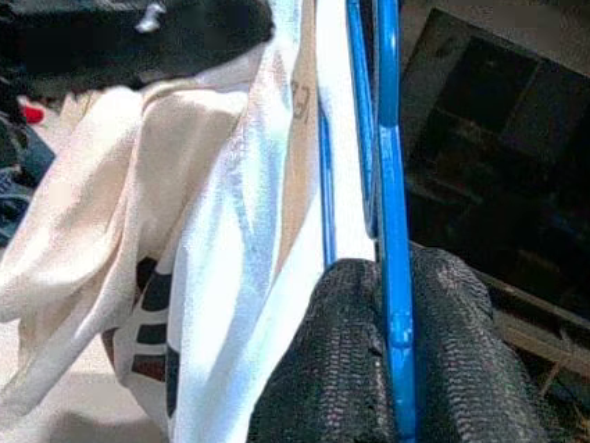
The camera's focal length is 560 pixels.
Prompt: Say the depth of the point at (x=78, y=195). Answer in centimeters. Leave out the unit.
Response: 29.8

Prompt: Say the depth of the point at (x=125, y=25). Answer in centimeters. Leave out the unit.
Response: 16.2

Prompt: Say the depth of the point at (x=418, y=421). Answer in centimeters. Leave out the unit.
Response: 6.3

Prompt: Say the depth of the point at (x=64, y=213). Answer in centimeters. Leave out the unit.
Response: 29.7

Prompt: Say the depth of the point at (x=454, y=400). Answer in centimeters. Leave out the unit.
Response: 5.9

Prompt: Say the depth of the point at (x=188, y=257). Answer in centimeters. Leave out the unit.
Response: 21.1

